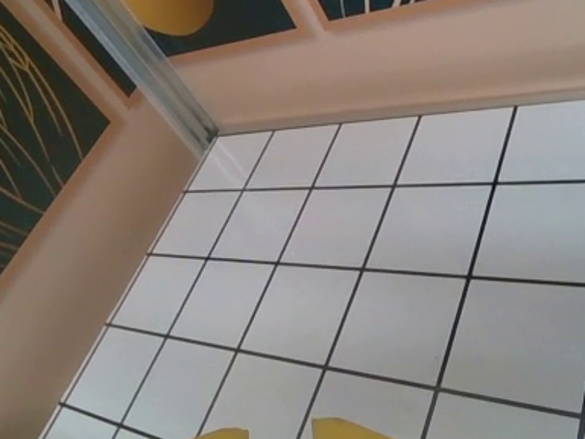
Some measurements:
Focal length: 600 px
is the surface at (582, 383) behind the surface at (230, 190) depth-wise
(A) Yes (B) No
B

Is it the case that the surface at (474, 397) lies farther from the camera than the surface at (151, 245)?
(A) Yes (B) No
B

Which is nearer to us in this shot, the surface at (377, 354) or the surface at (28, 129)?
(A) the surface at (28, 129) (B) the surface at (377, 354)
B

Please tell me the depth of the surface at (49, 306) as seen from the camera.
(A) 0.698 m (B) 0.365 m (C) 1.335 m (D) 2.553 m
A

